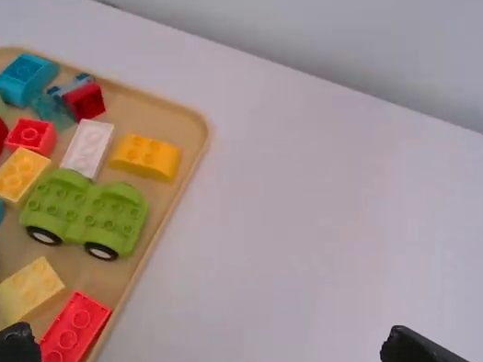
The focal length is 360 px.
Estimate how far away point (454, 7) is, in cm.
33.9
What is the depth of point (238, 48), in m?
0.46
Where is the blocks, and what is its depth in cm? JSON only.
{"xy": [74, 336], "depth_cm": 25.6}
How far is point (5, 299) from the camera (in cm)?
25.8
